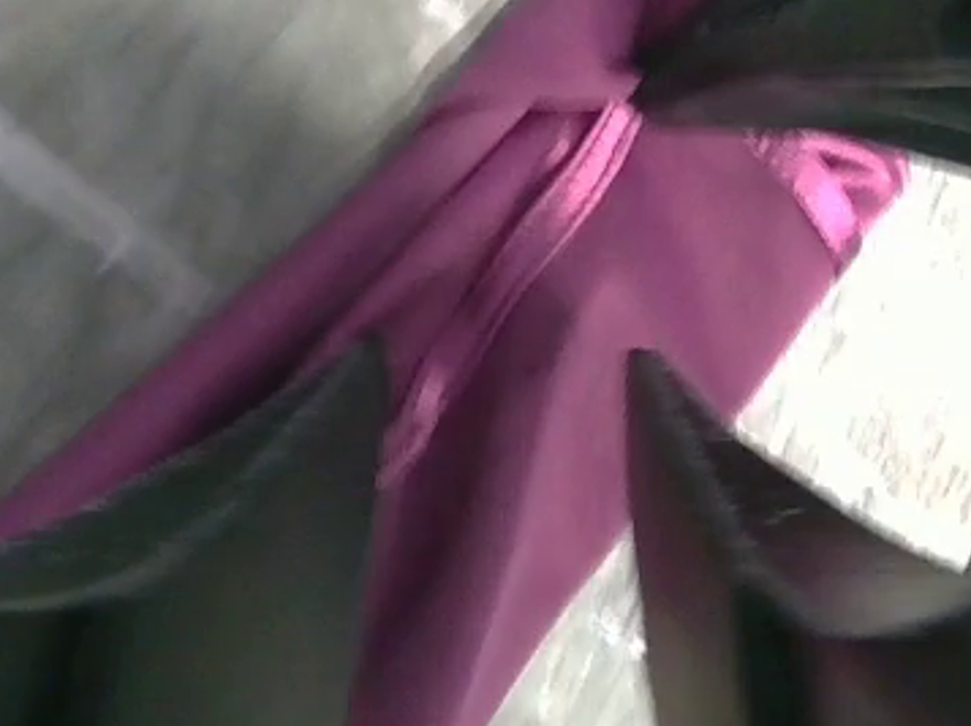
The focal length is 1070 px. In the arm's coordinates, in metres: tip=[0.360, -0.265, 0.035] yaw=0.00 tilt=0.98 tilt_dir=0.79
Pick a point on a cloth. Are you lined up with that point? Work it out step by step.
Cloth: at (550, 235)
Where the gripper would land if it went straight down: (427, 341)
Error right in the image ≈ 0.024 m
Error up in the image ≈ 0.013 m
Image right, in the arm's axes = (cos(yaw), sin(yaw)) = (cos(0.00), sin(0.00)) = (1.000, 0.000)
Image up, in the arm's axes = (-sin(yaw), cos(yaw)) = (0.000, 1.000)
Move = error right * image right + error up * image up = 0.024 * (1.000, 0.000) + 0.013 * (0.000, 1.000) = (0.024, 0.013) m
Target = tip + move = (0.360, -0.265) + (0.024, 0.013) = (0.384, -0.252) m
Distance to move = sqrt(0.024^2 + 0.013^2) = 0.027 m
Lined up (within 0.02 m)? 0.027 >= 0.02, so no
